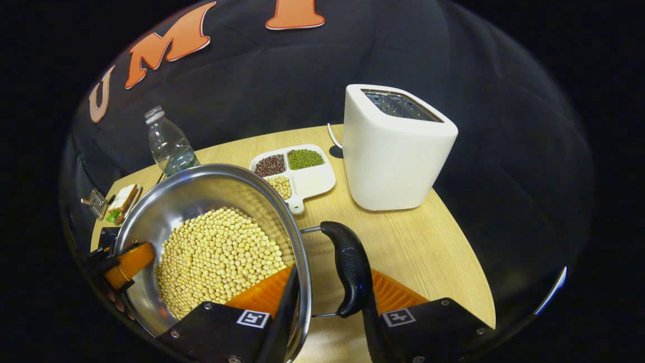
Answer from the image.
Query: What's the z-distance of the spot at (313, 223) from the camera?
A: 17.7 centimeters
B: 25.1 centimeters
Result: B
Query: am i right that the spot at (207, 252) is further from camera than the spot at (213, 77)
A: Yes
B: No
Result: B
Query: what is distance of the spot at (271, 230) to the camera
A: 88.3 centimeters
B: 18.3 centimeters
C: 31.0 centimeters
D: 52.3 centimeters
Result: B
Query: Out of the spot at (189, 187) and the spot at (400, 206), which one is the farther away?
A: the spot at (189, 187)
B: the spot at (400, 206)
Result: B
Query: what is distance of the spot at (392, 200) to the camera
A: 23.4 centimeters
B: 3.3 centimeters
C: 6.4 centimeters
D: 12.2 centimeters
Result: A
